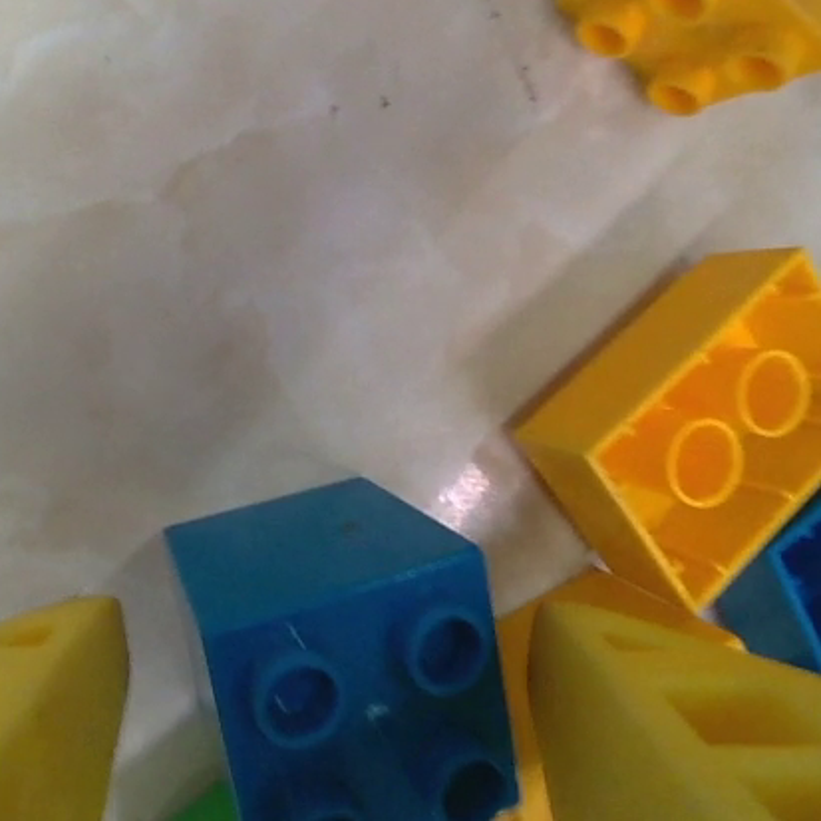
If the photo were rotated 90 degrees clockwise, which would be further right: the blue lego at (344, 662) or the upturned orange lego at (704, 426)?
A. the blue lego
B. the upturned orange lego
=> B. the upturned orange lego
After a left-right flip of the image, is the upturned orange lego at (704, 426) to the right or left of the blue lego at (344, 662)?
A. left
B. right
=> A. left
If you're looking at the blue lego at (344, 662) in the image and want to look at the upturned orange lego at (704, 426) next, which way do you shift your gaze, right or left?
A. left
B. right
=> B. right
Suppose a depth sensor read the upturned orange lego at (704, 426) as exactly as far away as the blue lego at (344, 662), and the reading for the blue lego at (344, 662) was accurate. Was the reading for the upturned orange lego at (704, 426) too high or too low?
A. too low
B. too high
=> A. too low
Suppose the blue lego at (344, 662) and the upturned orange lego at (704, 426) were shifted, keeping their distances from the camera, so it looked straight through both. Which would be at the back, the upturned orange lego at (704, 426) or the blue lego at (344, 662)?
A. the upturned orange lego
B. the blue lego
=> A. the upturned orange lego
